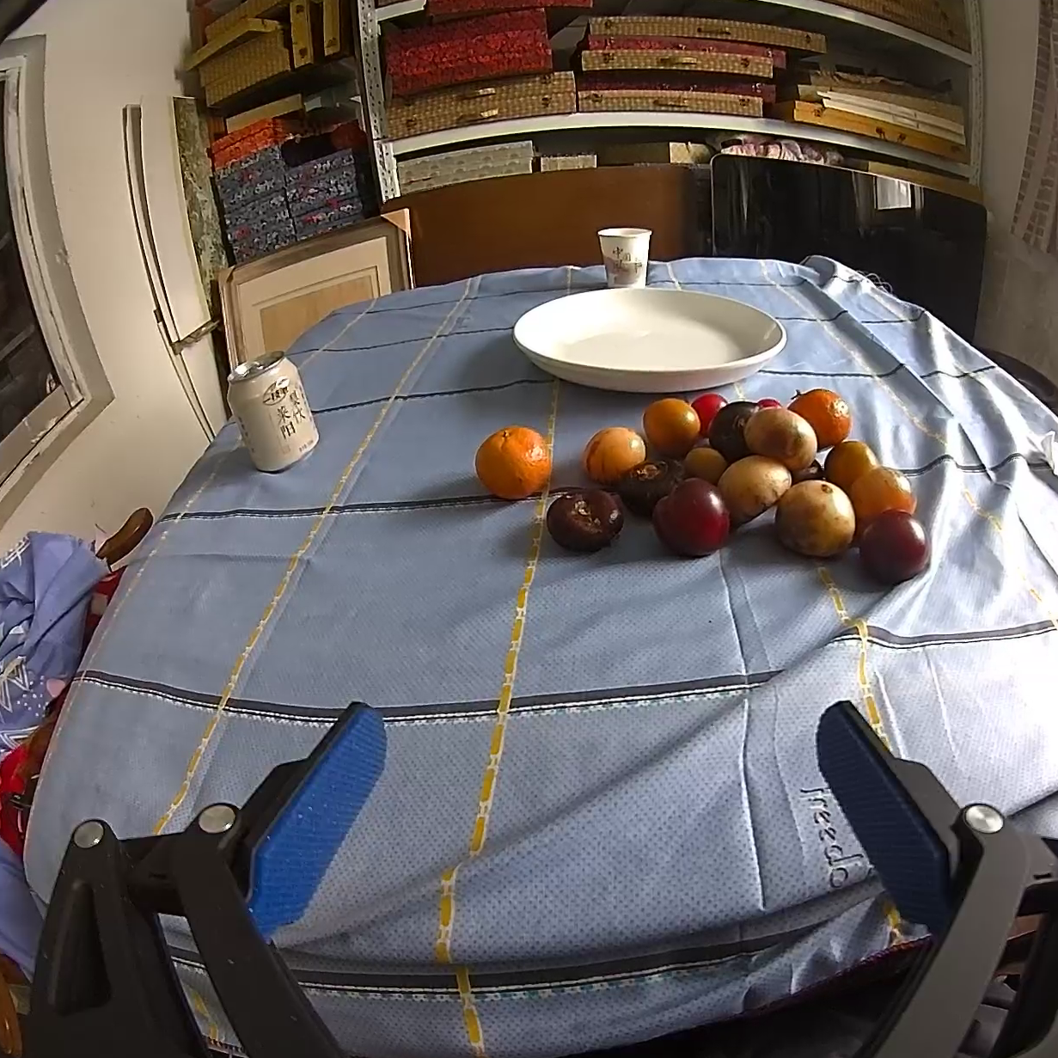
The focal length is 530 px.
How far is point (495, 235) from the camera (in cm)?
127.0
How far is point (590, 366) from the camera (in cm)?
38.3
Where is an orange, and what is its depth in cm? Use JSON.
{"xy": [514, 458], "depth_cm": 31.0}
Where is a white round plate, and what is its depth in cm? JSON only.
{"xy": [652, 341], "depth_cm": 50.1}
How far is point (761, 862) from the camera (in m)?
0.14
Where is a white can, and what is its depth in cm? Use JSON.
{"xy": [266, 396], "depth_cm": 33.9}
